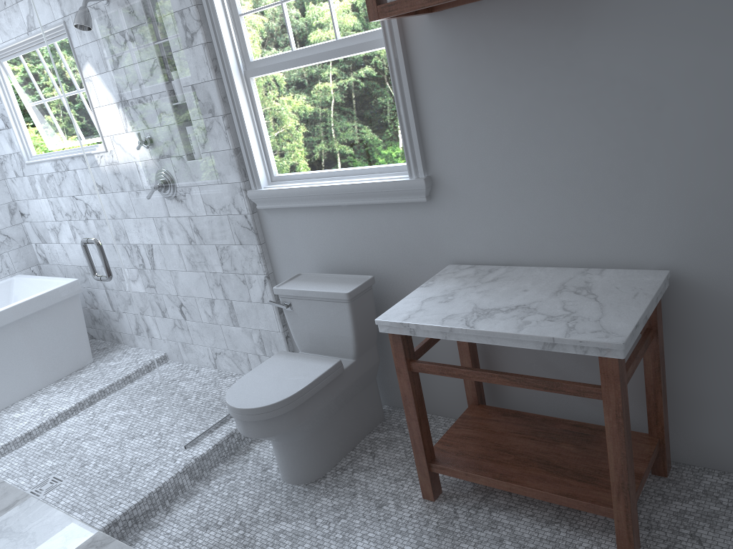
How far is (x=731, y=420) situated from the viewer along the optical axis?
2.15 meters

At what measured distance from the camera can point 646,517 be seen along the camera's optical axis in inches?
82.9

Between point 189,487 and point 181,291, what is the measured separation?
9.62 ft

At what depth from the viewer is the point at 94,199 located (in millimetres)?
5650

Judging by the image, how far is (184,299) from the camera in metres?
5.50

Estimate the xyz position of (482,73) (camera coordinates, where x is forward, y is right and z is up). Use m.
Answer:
(2.21, 0.40, 0.70)

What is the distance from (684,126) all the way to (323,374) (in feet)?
5.12

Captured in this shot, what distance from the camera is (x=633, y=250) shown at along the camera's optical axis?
83.9 inches

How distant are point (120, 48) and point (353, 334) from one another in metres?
4.55

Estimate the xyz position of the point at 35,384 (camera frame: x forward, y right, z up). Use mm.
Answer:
(4960, -2587, -859)

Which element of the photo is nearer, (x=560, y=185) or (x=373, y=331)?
(x=560, y=185)

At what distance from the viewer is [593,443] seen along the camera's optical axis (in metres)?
2.26

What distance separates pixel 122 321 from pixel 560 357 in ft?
14.2

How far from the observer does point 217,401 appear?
5.20m

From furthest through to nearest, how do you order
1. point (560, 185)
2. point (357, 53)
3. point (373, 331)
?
point (373, 331), point (357, 53), point (560, 185)

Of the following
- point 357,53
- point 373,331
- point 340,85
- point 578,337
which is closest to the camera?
point 578,337

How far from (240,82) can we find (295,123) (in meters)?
12.0

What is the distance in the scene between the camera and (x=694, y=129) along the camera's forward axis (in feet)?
6.20

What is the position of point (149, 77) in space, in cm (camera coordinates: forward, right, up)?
(585, -200, 182)

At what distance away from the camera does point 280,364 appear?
272 cm

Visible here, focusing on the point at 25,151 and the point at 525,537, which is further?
the point at 25,151

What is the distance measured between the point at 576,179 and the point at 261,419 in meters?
1.44

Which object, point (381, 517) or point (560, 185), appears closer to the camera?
point (560, 185)
